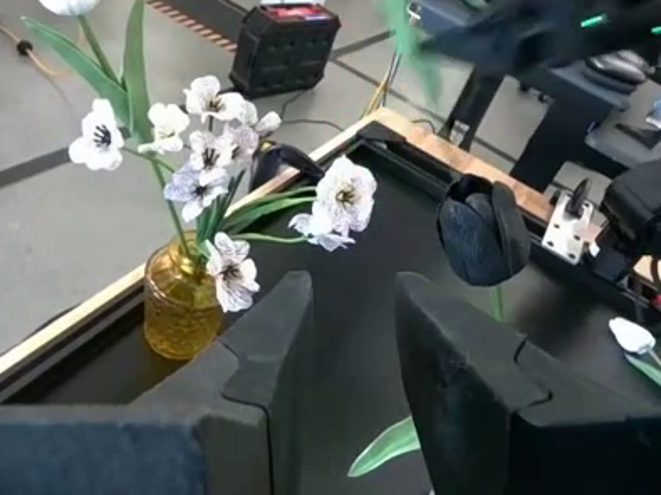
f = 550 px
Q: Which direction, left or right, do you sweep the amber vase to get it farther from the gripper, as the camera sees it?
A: Left.
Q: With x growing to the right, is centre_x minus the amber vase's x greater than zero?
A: Yes.
